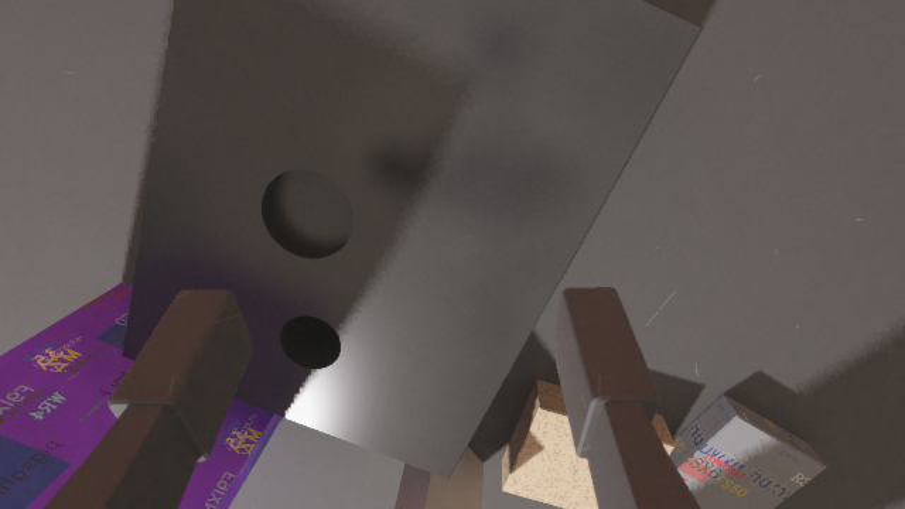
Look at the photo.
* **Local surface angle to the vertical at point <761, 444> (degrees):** 90
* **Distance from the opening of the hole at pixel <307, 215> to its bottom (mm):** 8
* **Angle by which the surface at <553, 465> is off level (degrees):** 0
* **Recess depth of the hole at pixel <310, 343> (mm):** 24
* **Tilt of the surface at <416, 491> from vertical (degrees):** 0
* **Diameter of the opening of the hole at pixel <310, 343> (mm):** 24
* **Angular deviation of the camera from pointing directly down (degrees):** 23
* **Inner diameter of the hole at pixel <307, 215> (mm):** 32
